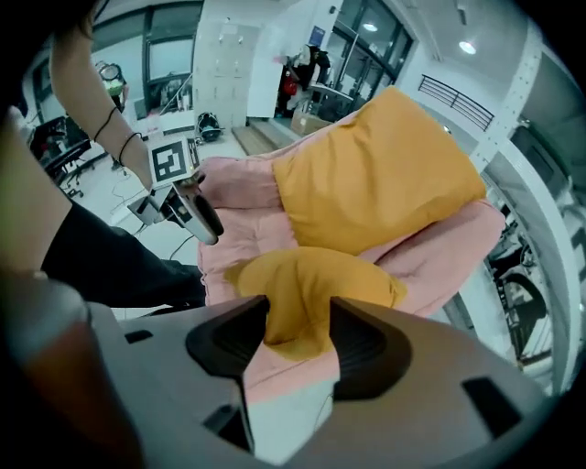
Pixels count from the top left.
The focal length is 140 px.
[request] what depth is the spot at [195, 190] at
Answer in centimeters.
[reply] 22.2 centimeters.
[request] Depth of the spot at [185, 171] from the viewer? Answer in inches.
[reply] 6.5 inches.
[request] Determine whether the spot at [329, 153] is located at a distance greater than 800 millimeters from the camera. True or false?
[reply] False.
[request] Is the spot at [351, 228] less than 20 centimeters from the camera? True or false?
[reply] False.
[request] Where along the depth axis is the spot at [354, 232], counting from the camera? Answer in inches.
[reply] 12.1 inches.
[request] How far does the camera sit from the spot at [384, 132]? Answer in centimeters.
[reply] 23.0 centimeters.
